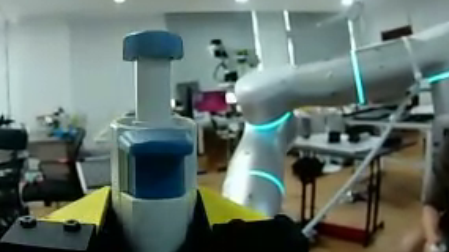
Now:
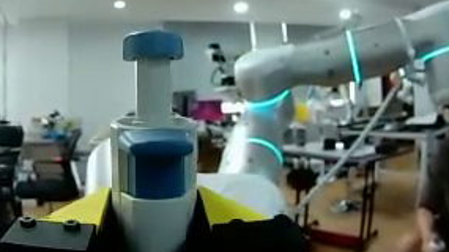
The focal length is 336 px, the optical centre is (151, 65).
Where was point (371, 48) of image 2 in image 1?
[375, 69]
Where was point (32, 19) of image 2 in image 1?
[32, 17]
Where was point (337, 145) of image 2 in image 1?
[342, 137]
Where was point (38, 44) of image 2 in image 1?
[39, 42]
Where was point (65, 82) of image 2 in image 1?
[68, 79]
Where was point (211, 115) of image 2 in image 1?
[216, 106]
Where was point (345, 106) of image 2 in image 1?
hidden
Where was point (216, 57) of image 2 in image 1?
[218, 53]
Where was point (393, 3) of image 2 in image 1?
out of view
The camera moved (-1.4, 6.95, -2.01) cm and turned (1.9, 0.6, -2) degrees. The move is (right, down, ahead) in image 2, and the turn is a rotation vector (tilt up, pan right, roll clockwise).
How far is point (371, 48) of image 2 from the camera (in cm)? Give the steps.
Same point in image 1: (375, 69)
Lens distortion: too large to triangulate
Estimated depth: about 51.2 cm
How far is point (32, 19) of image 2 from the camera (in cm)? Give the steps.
Same point in image 1: (32, 17)
Lens distortion: too large to triangulate
Estimated depth: about 510.7 cm
